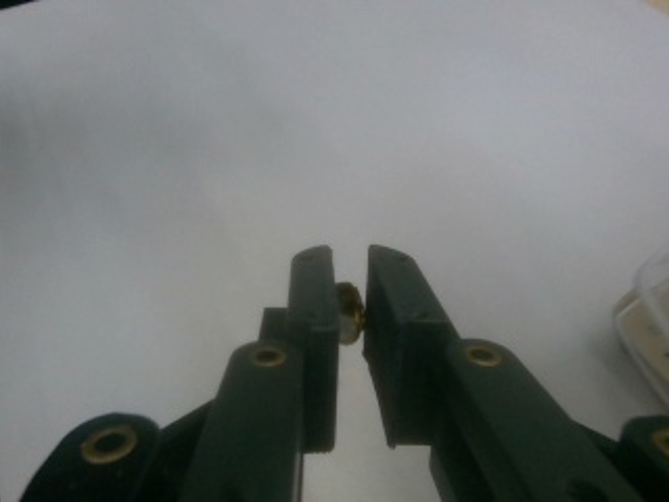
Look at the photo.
### How far does the surface at column 241, row 461 lie from the point of view of this shot?
5.0 cm

### Need depth of the surface at column 356, row 385 from the camera.
20.3 cm

### What's the distance to the surface at column 444, row 277 from the camera position?
23.4 cm

